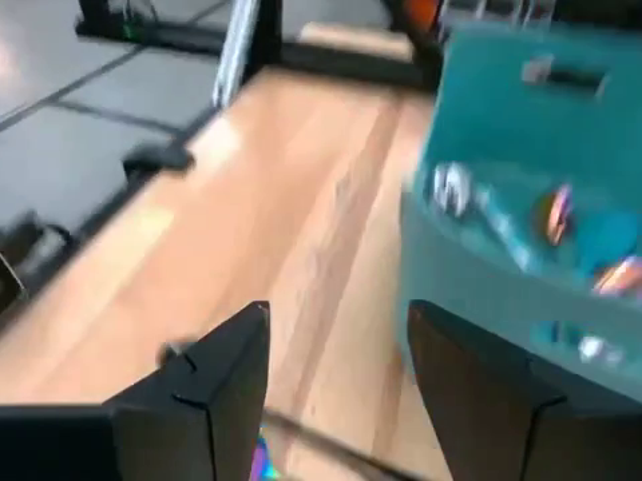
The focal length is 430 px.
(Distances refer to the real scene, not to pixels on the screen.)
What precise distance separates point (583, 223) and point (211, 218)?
0.288 meters

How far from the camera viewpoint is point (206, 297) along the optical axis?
0.279m

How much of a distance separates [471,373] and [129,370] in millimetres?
214

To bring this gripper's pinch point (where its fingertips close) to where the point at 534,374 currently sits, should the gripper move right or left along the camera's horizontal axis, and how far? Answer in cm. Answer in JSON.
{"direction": "right", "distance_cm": 2.8}

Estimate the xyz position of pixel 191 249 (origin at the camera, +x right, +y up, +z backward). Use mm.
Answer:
(-95, -6, -311)

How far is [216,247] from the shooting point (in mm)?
314

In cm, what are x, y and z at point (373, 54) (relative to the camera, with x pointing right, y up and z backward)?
(6.9, 24.7, -57.4)

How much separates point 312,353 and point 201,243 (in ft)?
0.397

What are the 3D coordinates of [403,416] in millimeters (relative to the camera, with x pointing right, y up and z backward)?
(44, -94, -232)

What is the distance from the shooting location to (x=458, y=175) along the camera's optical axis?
13.37 inches

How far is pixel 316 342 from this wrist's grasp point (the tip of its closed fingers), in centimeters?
15.9

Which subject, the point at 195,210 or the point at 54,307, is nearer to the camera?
the point at 54,307

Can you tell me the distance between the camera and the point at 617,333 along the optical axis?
0.158 metres

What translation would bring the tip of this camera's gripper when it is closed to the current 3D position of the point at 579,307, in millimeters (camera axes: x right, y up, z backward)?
(85, -5, -44)

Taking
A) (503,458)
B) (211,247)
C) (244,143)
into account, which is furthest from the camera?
(244,143)

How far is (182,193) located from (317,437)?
0.227m

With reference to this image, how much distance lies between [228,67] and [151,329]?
1.095 feet

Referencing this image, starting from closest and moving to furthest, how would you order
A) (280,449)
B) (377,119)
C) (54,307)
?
(280,449)
(54,307)
(377,119)

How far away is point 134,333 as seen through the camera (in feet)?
0.832

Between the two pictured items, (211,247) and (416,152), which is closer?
(211,247)

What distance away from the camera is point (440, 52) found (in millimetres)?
492

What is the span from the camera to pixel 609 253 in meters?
0.318

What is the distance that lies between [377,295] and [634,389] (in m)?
0.144

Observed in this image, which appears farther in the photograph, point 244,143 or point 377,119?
point 377,119

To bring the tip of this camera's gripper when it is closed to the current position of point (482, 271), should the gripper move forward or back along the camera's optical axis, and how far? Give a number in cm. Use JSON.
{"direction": "forward", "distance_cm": 5.0}

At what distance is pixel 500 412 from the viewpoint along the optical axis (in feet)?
0.222

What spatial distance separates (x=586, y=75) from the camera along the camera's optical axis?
0.310 m
